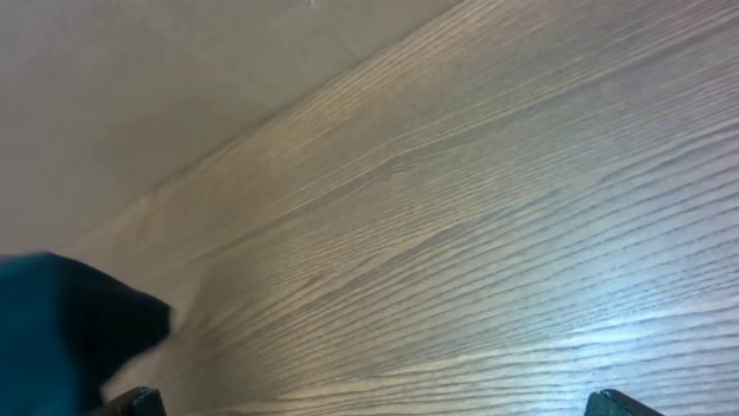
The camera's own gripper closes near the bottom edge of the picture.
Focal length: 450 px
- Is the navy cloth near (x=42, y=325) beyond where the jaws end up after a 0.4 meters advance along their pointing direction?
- nope
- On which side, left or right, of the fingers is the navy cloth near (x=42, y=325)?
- Left, I think.
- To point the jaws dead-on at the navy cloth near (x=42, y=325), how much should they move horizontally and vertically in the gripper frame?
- Go 0.253 meters to the left and 0.123 meters down.
